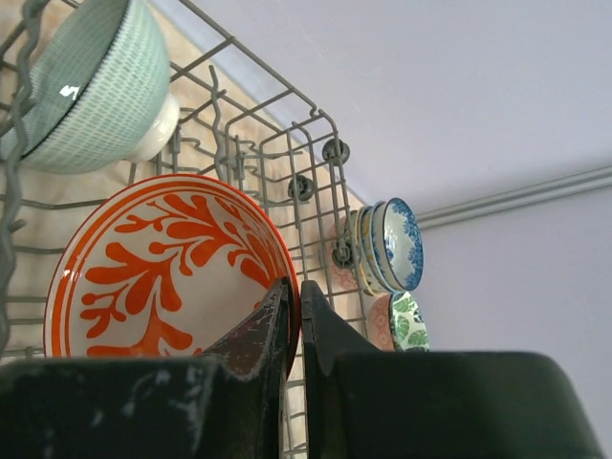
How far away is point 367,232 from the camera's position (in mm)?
446

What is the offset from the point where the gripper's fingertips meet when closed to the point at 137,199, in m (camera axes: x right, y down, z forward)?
(-0.071, -0.035, 0.016)

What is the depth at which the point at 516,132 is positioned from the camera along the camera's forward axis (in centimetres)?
57.4

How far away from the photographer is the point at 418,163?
65.4cm

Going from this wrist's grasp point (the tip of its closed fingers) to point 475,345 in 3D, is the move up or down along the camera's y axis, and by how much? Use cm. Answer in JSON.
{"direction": "down", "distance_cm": 18.6}

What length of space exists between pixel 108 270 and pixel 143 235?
22 millimetres

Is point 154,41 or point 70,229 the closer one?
point 154,41

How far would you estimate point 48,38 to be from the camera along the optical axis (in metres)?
0.26

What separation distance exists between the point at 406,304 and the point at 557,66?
15.12 inches

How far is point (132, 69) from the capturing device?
0.556 ft

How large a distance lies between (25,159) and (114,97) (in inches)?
1.97

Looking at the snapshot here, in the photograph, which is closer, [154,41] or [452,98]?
[154,41]

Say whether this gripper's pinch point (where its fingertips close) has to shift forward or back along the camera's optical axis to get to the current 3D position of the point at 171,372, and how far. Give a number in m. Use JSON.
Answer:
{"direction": "back", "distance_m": 0.116}

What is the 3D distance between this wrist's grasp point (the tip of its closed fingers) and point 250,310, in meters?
0.03

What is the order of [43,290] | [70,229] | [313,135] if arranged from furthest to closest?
1. [313,135]
2. [70,229]
3. [43,290]

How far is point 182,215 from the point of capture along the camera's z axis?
0.17m

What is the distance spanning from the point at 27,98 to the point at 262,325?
172 millimetres

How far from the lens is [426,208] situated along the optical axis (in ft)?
2.62

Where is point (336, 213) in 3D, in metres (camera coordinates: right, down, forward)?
(0.032, -0.020, 0.402)

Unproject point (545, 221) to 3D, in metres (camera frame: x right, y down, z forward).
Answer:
(0.443, -0.021, 0.685)

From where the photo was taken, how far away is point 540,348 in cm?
62.3

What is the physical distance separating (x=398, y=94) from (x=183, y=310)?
446 mm

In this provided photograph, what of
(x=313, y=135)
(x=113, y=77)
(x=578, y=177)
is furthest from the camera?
(x=578, y=177)

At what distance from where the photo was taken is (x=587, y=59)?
44.8cm

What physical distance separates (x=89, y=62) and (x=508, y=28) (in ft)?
1.38

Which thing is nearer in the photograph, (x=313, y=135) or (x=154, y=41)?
(x=154, y=41)

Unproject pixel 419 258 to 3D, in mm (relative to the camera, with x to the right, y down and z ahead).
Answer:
(157, 36, 517)
